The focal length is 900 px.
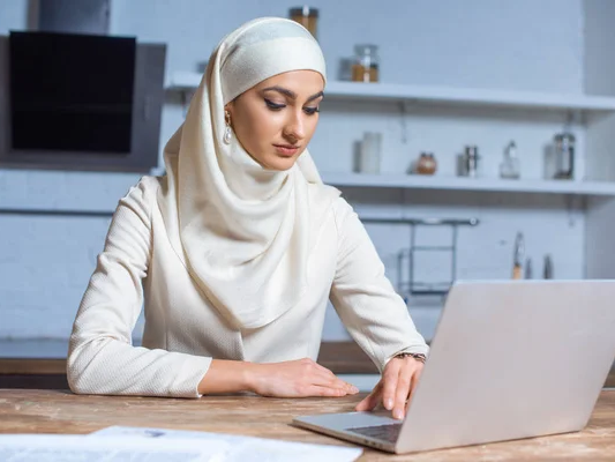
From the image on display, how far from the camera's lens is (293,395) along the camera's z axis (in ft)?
4.42

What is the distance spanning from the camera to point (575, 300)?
1012 mm

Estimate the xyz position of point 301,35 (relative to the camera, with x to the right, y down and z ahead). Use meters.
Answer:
(-0.01, -0.35, 1.61)

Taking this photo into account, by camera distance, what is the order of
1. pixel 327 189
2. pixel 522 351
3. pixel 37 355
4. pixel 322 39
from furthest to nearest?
pixel 322 39 > pixel 37 355 > pixel 327 189 > pixel 522 351

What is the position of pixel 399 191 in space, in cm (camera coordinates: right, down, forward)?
(37, -16, 359)

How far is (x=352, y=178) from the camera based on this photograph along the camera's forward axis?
3291mm

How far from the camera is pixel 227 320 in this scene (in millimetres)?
1609

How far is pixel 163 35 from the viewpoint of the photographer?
3386 millimetres

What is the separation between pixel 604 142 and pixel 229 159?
96.9 inches

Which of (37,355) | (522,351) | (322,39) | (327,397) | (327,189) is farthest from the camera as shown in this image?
(322,39)

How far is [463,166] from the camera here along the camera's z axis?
360 cm

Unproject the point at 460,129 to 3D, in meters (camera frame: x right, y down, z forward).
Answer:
(0.62, -0.41, 3.63)

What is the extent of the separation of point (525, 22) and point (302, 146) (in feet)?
7.78

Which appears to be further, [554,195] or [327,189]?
[554,195]

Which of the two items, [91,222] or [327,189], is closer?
[327,189]

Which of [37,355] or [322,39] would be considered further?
[322,39]

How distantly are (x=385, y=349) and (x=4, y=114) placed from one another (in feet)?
6.85

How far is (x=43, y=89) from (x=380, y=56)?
4.24 feet

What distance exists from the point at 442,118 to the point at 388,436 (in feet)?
8.94

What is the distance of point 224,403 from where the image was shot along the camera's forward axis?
4.24 feet

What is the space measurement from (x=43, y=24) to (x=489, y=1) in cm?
175

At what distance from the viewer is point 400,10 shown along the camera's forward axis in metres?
3.56

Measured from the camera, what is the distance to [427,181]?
3360 mm
